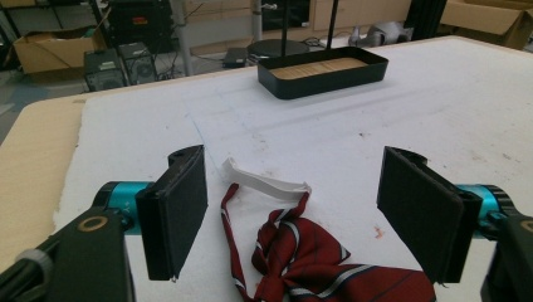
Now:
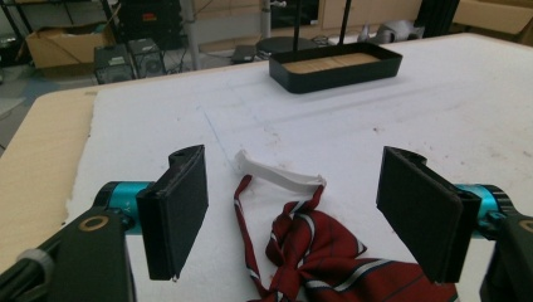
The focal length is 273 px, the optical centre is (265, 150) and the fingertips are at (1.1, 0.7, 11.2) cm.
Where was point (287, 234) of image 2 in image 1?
[272, 242]
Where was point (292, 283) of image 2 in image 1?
[276, 291]
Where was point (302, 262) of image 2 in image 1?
[286, 270]
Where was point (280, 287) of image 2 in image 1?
[264, 296]
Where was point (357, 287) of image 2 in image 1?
[340, 293]
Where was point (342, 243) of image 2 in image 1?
[326, 250]
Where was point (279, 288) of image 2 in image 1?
[263, 297]
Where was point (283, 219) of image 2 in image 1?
[268, 227]
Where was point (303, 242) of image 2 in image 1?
[288, 249]
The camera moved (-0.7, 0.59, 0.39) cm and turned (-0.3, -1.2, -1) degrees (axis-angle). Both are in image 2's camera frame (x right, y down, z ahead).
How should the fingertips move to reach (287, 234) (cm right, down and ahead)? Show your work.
In image 1: (272, 242)
Lens distortion: small
Corrected for the turn = (272, 242) rotated by (0.3, 1.2, 1) degrees = (276, 241)
Parallax in x = 276 − 287 = -11 px
Pixels from centre = 276 − 265 = 11 px
Depth = (focal length × move right − pixels from centre × move ahead) ÷ parallax = (273 × (-0.7) − 11 × 0.39) ÷ (-11) = (-191.1 − 4.29) ÷ (-11) = -195.39 ÷ (-11) = 17.8 cm
Right of the camera = (x − centre x) × depth ÷ focal length = (287 − 265) × 17.8 ÷ 273 = 1.4 cm
Down from the camera = (y − centre y) × depth ÷ focal length = (234 − 150) × 17.8 ÷ 273 = 5.5 cm
From the fingertips = (right, down, depth) − fingertips = (1.4, 5.5, 17.8) − (1.1, 0.7, 11.2) = (0.3, 4.8, 6.6) cm
Between the fingers? no
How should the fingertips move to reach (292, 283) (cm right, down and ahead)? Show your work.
In image 1: (276, 291)
Lens distortion: small
Corrected for the turn = (276, 291) rotated by (0.3, 1.2, 1) degrees = (279, 290)
Parallax in x = 279 − 292 = -13 px
Pixels from centre = 279 − 265 = 14 px
Depth = (focal length × move right − pixels from centre × move ahead) ÷ parallax = (273 × (-0.7) − 14 × 0.39) ÷ (-13) = (-191.1 − 5.46) ÷ (-13) = -196.56 ÷ (-13) = 15.1 cm
Right of the camera = (x − centre x) × depth ÷ focal length = (292 − 265) × 15.1 ÷ 273 = 1.5 cm
Down from the camera = (y − centre y) × depth ÷ focal length = (283 − 150) × 15.1 ÷ 273 = 7.4 cm
From the fingertips = (right, down, depth) − fingertips = (1.5, 7.4, 15.1) − (1.1, 0.7, 11.2) = (0.4, 6.7, 3.9) cm
Between the fingers? no
